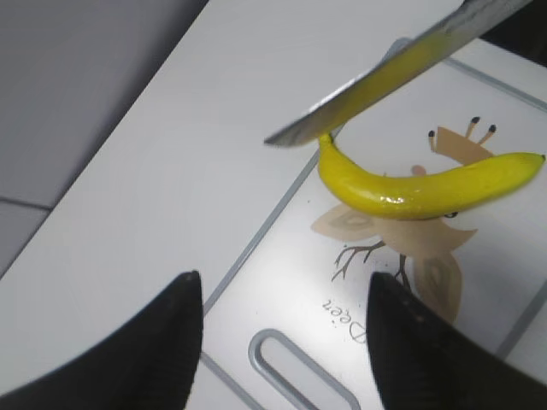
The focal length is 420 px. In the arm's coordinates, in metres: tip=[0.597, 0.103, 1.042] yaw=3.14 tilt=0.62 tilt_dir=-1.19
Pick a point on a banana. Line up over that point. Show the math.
Banana: pixel (433, 196)
Spot straight below the gripper: (353, 289)
Gap right in the image ≈ 0.067 m
Gap up in the image ≈ 0.074 m
Image right, in the arm's axes = (cos(yaw), sin(yaw)) = (cos(3.14), sin(3.14)) = (-1.000, 0.002)
Image up, in the arm's axes = (-sin(yaw), cos(yaw)) = (-0.002, -1.000)
Move = gap right × image right + gap up × image up = 0.067 × (-1.000, 0.002) + 0.074 × (-0.002, -1.000) = (-0.067, -0.074) m
New position = tip + move = (0.597, 0.103) + (-0.067, -0.074) = (0.530, 0.029) m
Length of the move = √((-0.067)² + (-0.074)²) = 0.100 m
Lined up to begin with (within 0.02 m)? 0.100 ≥ 0.02, so no
